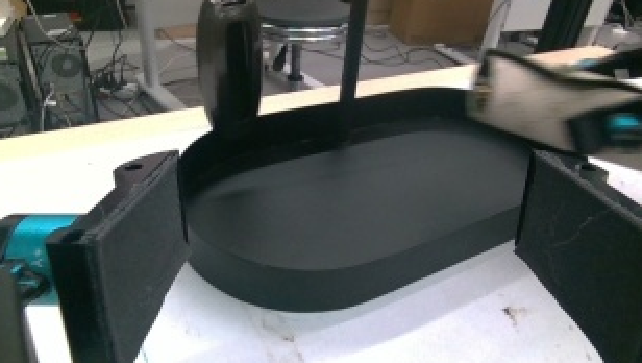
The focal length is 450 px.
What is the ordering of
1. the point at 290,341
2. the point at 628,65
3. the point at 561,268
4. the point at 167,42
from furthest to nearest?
the point at 167,42
the point at 628,65
the point at 290,341
the point at 561,268

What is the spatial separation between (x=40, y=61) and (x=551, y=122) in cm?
151.4

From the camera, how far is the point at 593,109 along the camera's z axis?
0.271m

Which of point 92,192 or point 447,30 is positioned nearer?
point 92,192

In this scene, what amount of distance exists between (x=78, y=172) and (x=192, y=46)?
7.512 ft

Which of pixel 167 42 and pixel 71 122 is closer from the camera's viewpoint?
pixel 71 122

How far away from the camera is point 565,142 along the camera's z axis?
0.284 m

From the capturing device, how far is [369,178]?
330 millimetres

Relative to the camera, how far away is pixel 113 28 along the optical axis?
249.5 cm

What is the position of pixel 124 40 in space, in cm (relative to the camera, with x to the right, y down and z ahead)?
(-105.9, -75.7, 237.4)

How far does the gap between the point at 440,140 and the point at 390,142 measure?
0.148 ft

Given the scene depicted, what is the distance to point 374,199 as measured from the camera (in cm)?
31.0

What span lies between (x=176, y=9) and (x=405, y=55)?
1.367 metres

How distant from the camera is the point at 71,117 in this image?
149.2cm

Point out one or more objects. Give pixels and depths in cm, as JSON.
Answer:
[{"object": "pouch", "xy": [538, 111], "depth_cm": 28.2}]

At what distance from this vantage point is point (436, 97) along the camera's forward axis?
39.6 centimetres

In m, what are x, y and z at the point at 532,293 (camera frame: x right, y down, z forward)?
(0.117, 0.062, 0.253)

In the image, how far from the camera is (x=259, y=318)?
22.1 cm
